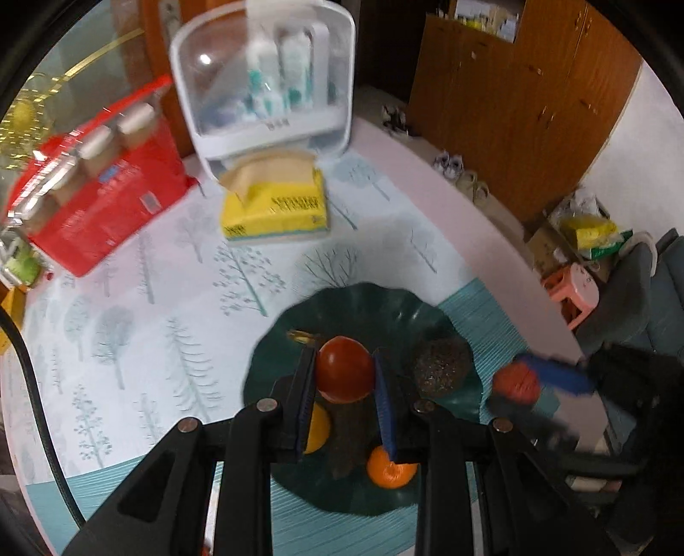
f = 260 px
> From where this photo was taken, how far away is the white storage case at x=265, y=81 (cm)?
27.8 cm
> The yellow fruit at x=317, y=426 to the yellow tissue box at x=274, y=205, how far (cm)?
24.2 cm
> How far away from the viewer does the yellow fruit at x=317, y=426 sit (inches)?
7.7 in
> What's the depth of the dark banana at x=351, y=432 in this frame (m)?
0.205 m
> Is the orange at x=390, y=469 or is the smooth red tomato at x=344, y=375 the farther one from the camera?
The orange
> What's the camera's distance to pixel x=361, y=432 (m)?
0.207 m
